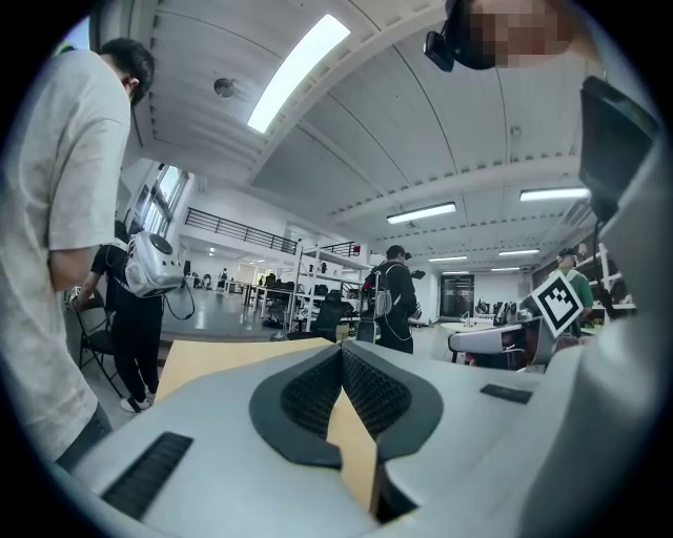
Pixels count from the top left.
From where the camera sits, does the point at x=430, y=132 lie nearer than the point at x=323, y=310? Format: JSON Answer: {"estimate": true}
Which one is deeper in the image, the point at x=249, y=351 or the point at x=283, y=326? Format: JSON Answer: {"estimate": "point at x=283, y=326"}
Say which is nearer to the lens: the point at x=293, y=154 or the point at x=308, y=172. Format: JSON Answer: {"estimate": "point at x=293, y=154"}
Depth to the point at x=221, y=138, please. Measure in metres. Format: JSON Answer: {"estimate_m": 1.40}
Estimate the real-world distance between the point at x=249, y=351 and the point at x=221, y=138. Measure in metres. Format: JSON Answer: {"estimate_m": 2.43}
